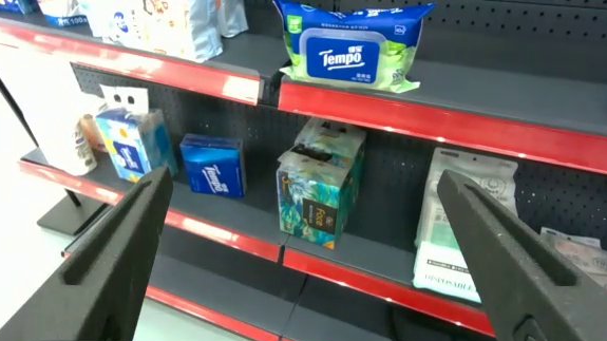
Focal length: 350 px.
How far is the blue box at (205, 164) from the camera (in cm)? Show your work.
Real size ≈ 14.1 cm
Edge pixels: (185, 162), (244, 169)
Apparent size = √((244 − 185)² + (169 − 162)²) = 59 px
Depth = focal length × real size / apparent size = 350 × 14.1 / 59 = 83.6 cm
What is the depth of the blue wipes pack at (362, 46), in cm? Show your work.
Real size ≈ 16.7 cm
Edge pixels: (286, 45), (416, 48)
Apparent size = √((416 − 286)² + (48 − 45)²) = 130 px
Depth = focal length × real size / apparent size = 350 × 16.7 / 130 = 45.0 cm
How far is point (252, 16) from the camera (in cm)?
70.1
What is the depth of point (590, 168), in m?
0.403
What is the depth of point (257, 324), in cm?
100.1
